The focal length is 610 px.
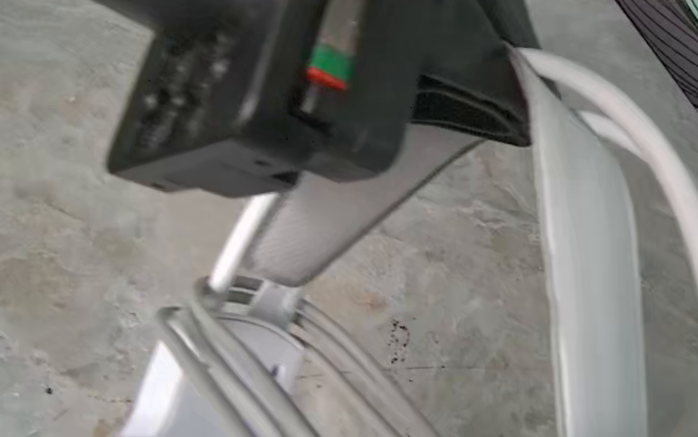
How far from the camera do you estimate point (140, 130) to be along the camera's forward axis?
14.0 centimetres

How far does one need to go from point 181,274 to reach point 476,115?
1.291ft

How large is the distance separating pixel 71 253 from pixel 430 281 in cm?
25.4

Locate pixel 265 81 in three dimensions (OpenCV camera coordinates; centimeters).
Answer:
(-1.2, -2.0, 10.2)

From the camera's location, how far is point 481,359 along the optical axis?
1.606 ft

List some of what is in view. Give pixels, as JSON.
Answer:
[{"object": "headband", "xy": [591, 286]}]

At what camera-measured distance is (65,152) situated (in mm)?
542

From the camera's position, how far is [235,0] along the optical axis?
117 mm

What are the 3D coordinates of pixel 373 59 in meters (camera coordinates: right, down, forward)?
(0.005, -0.026, 0.108)

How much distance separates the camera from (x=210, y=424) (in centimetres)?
20.7

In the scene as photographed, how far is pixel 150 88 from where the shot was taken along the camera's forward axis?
5.63 inches

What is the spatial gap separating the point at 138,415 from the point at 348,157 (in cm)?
12.9

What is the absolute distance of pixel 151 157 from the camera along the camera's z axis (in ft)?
0.432

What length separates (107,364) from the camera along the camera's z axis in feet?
1.566
